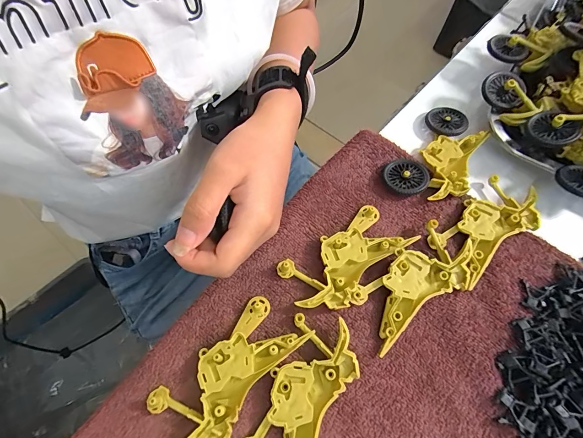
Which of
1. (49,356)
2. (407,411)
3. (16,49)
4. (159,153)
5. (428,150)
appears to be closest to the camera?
(16,49)

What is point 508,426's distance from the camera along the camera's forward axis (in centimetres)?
20.3

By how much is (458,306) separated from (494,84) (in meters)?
0.210

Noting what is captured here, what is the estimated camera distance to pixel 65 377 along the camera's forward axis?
2.448 ft

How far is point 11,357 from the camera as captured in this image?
76.0 centimetres

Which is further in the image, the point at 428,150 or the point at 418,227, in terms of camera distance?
the point at 428,150

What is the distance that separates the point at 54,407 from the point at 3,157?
2.573ft

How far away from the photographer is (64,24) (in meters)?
0.180

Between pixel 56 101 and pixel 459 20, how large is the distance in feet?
4.960

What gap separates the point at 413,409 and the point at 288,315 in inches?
3.95

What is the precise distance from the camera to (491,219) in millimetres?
260

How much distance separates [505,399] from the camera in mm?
208

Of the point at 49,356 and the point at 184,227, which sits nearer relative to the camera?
the point at 184,227

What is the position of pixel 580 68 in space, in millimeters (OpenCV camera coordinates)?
(251, -131, 280)

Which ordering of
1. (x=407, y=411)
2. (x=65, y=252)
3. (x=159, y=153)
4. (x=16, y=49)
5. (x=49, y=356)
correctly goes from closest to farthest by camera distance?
(x=16, y=49)
(x=407, y=411)
(x=159, y=153)
(x=49, y=356)
(x=65, y=252)

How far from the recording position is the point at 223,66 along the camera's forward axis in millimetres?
242

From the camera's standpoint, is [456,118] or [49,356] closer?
[456,118]

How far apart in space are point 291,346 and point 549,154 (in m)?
0.280

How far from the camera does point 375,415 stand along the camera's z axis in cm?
20.9

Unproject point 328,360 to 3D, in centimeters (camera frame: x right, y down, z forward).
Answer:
(2.5, 9.3, 21.2)

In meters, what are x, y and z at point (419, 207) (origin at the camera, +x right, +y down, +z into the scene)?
(0.108, -0.010, 0.271)

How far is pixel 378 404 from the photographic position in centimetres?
21.1

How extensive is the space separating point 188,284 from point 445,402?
0.997 feet
